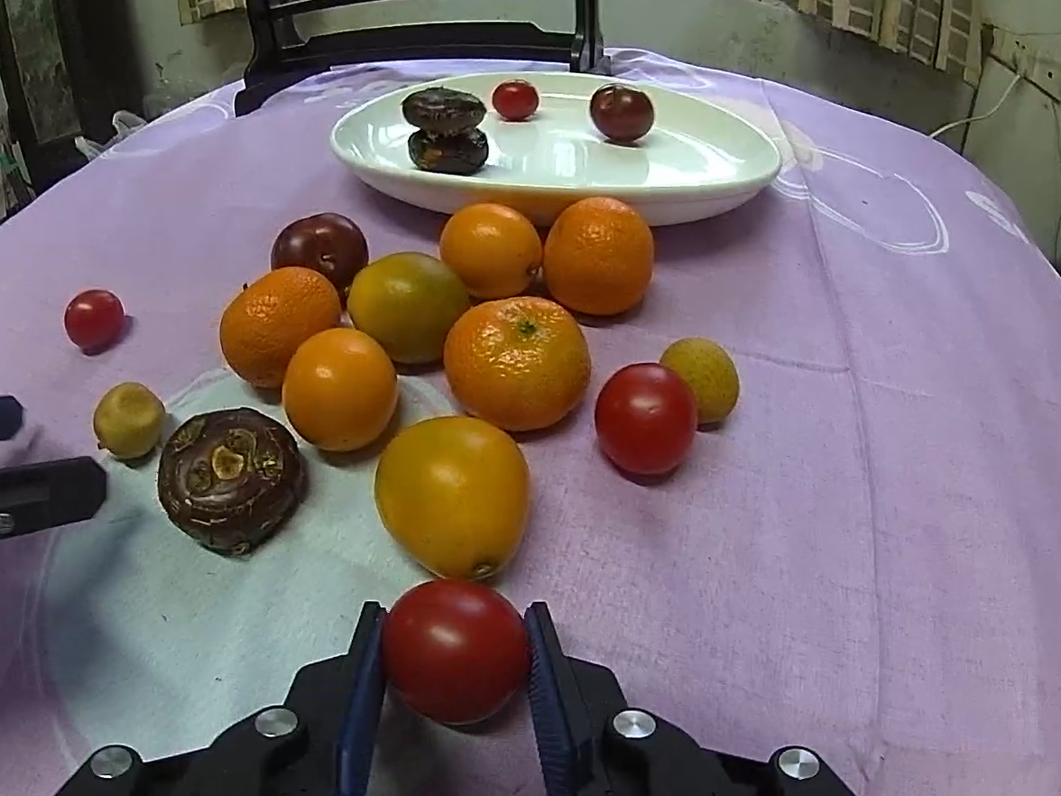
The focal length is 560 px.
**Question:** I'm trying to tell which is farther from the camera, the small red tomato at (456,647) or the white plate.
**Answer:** The white plate

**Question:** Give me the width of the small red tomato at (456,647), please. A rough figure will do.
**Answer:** Approx. 30 mm

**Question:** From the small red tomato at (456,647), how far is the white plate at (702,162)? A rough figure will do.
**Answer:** Approx. 309 mm

